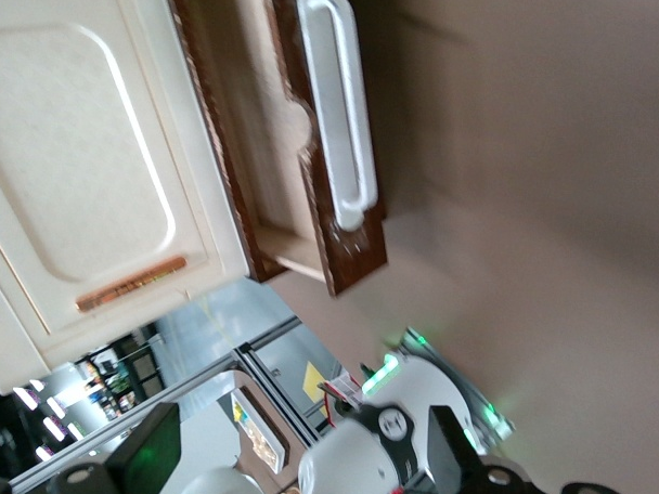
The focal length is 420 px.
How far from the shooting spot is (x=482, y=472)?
10.5 centimetres

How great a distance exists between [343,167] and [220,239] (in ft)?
0.547

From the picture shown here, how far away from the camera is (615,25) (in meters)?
0.307

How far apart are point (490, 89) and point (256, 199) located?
306mm

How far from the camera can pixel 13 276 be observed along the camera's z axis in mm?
342

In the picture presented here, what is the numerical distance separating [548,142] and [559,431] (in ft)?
1.177

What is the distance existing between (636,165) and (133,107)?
425 mm

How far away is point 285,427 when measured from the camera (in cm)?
164.8

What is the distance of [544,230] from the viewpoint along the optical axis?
0.416 meters

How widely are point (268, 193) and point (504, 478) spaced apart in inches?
18.53

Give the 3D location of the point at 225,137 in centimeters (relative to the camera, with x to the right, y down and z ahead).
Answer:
(-10.5, -11.1, 42.7)

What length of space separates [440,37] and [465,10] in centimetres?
3.5

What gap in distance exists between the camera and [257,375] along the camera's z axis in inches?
64.63

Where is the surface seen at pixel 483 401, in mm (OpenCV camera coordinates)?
(224, 224, 601)

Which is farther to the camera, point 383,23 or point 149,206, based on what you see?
point 383,23

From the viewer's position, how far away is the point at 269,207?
0.543 metres

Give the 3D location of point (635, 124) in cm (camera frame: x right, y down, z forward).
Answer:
(23.4, -9.4, 32.1)

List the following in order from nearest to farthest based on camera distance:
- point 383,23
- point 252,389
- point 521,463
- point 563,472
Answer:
point 383,23 → point 563,472 → point 521,463 → point 252,389

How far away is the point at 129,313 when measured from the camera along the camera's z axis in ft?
1.339

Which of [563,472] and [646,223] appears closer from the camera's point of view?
[646,223]

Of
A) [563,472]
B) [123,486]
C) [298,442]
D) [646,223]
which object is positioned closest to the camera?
[123,486]

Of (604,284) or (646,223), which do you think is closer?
(646,223)

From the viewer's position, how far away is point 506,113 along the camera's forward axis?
1.300 feet
